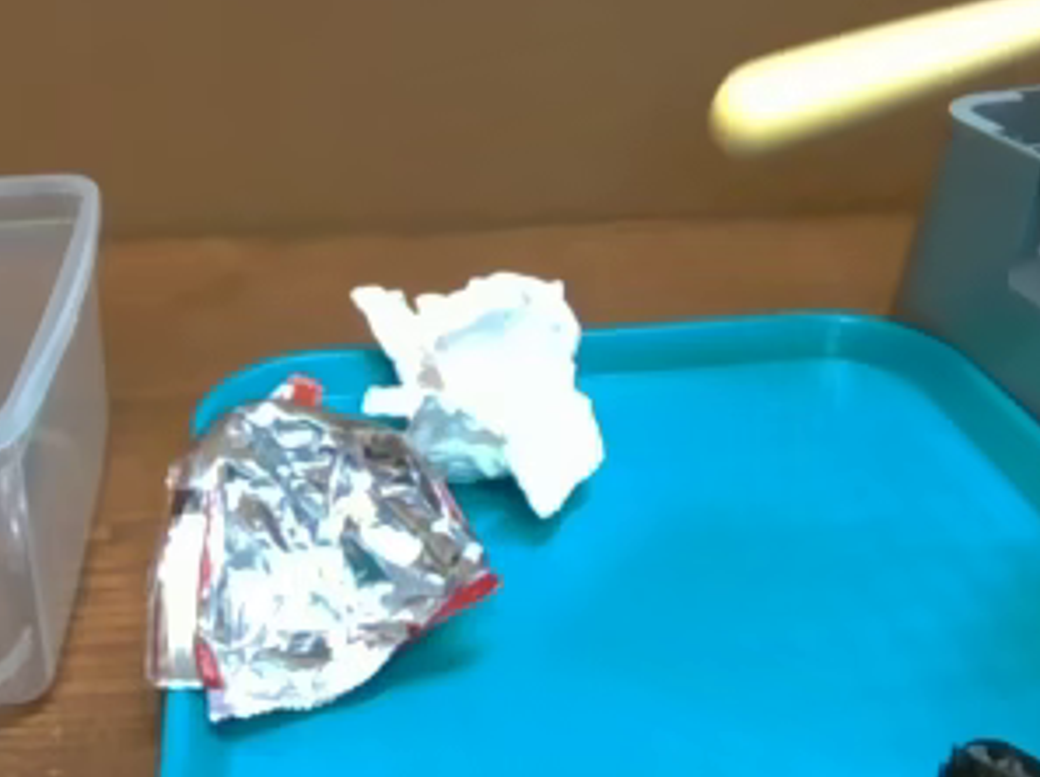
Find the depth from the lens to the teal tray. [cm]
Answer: 36cm.
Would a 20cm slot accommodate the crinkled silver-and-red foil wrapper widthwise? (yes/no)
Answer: Yes.
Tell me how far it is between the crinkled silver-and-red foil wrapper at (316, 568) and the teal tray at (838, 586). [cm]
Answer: 17cm.
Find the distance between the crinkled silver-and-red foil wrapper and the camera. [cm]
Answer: 32cm.
